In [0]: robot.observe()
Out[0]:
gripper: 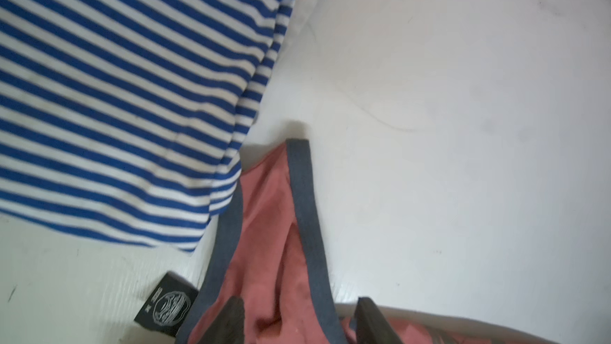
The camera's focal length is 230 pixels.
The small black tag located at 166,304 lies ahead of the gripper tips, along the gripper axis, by 2.6 in.
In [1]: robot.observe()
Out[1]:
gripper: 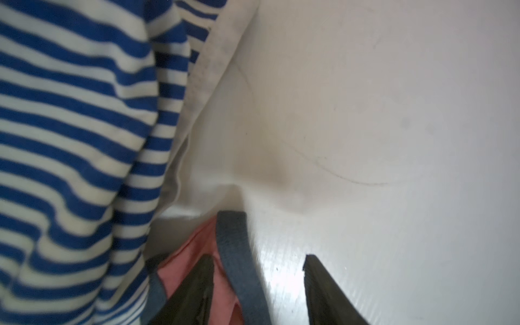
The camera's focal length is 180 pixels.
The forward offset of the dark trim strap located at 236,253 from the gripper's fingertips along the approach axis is 0.4 in.
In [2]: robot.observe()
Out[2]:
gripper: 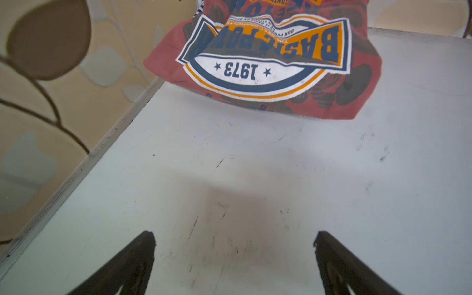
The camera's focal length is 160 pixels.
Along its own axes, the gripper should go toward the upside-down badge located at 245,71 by 0.5 in right and 3.1 in up.
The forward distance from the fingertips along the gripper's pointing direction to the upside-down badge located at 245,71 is 4.4 in.
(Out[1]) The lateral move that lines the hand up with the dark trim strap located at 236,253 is 0.5 in left.
